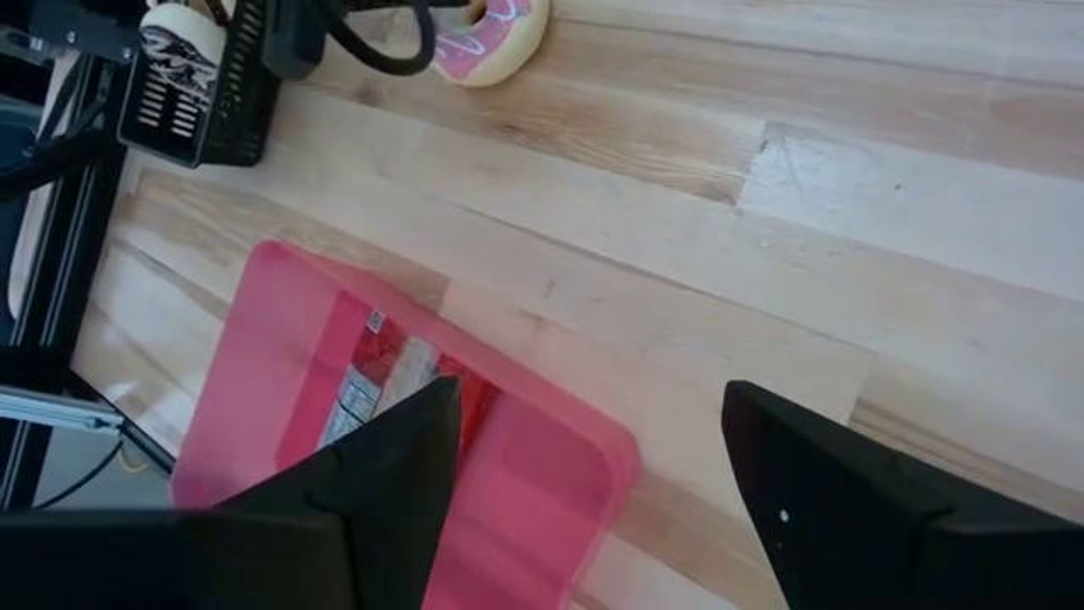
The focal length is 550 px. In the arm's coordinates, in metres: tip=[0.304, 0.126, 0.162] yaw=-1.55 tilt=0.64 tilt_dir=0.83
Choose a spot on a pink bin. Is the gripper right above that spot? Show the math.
Pink bin: pixel (502, 504)
Going straight down, the gripper lands at: (740, 369)
Offset right in the image ~ -0.131 m
Offset up in the image ~ -0.080 m
Image right, in the arm's axes = (cos(yaw), sin(yaw)) = (cos(-1.55), sin(-1.55)) = (0.021, -1.000)
Image up, in the arm's axes = (-sin(yaw), cos(yaw)) = (1.000, 0.021)
Move = offset right * image right + offset up * image up = -0.131 * (0.021, -1.000) + (-0.080) * (1.000, 0.021) = (-0.083, 0.129) m
Goal = tip + move = (0.304, 0.126) + (-0.083, 0.129) = (0.221, 0.255) m
Distance to move = sqrt((-0.083)**2 + 0.129**2) = 0.153 m
Lined up (within 0.02 m)? 0.153 >= 0.02, so no
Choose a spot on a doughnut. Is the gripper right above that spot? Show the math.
Doughnut: pixel (492, 39)
Going straight down, the gripper lands at: (740, 369)
Offset right in the image ~ -0.126 m
Offset up in the image ~ 0.184 m
Image right, in the arm's axes = (cos(yaw), sin(yaw)) = (cos(-1.55), sin(-1.55)) = (0.021, -1.000)
Image up, in the arm's axes = (-sin(yaw), cos(yaw)) = (1.000, 0.021)
Move = offset right * image right + offset up * image up = -0.126 * (0.021, -1.000) + 0.184 * (1.000, 0.021) = (0.181, 0.130) m
Goal = tip + move = (0.304, 0.126) + (0.181, 0.130) = (0.485, 0.256) m
Distance to move = sqrt(0.181**2 + 0.130**2) = 0.223 m
Lined up (within 0.02 m)? 0.223 >= 0.02, so no
